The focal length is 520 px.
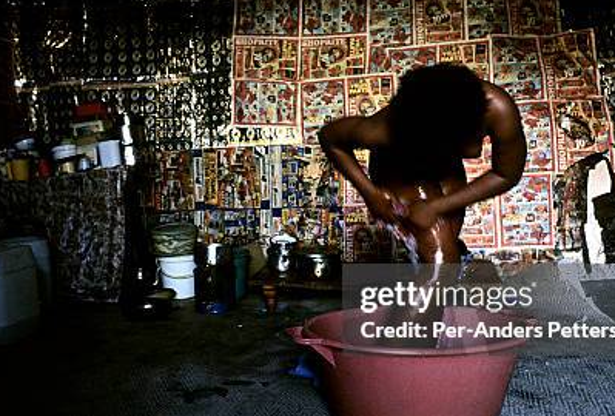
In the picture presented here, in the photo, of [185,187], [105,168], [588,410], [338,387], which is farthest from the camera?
[185,187]

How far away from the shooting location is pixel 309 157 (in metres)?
4.94

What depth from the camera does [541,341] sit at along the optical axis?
132 inches

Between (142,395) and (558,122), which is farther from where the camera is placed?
(558,122)

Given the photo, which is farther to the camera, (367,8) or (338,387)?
(367,8)

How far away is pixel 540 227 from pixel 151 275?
332 cm

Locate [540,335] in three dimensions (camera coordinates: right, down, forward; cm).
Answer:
(144, 79, 344)

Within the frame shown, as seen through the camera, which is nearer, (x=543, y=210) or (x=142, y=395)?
(x=142, y=395)

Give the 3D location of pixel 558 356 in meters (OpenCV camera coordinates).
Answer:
(1.36, 0.81, 3.03)

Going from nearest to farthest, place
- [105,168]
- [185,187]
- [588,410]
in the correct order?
[588,410] → [105,168] → [185,187]

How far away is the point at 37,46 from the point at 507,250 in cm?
487

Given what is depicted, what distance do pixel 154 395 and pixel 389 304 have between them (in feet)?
3.79

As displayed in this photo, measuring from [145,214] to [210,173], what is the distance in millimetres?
765

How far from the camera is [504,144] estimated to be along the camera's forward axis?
2121 mm

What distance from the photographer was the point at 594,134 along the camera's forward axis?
4615 mm

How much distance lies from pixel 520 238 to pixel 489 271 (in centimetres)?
39

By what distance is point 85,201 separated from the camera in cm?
425

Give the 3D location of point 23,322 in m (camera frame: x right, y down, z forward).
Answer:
(-1.89, 0.76, 3.33)

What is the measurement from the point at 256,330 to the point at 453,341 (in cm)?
170

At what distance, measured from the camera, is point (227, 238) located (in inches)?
198

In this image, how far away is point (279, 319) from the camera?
3841mm

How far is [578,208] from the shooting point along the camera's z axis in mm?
4538

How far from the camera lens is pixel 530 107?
4696 mm
